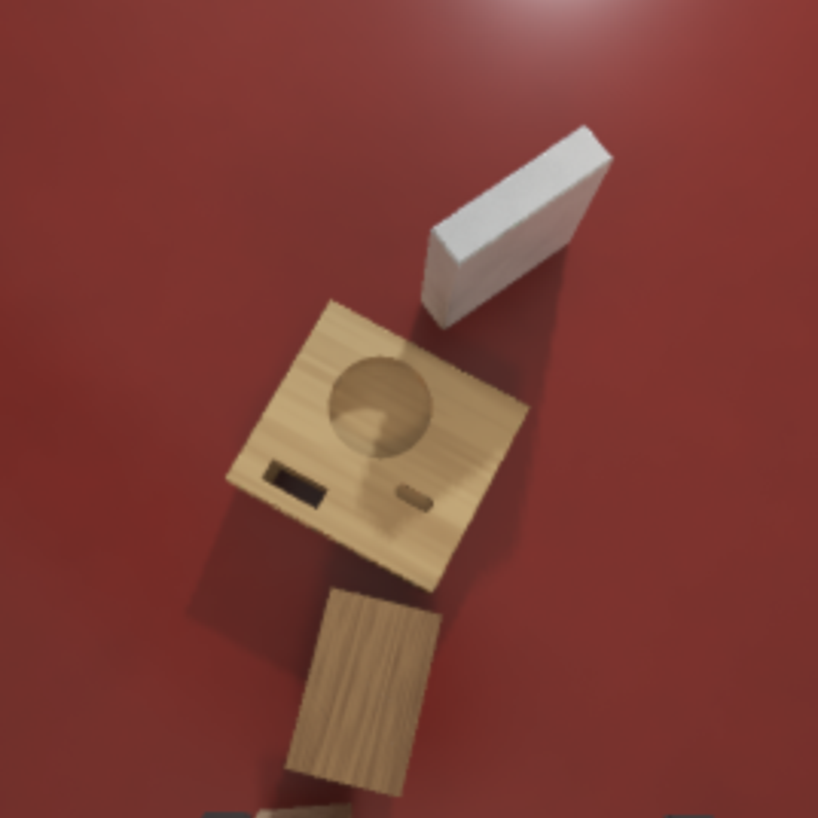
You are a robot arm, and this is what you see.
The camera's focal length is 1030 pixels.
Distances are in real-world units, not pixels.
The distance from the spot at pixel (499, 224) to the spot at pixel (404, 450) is 8 centimetres.
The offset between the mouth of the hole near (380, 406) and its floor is 1 centimetre.
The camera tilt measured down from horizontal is 80 degrees.
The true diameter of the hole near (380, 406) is 3 centimetres.
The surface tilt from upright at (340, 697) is 90 degrees.
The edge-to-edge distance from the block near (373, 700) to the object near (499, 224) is 9 centimetres.
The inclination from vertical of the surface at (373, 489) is 90 degrees.
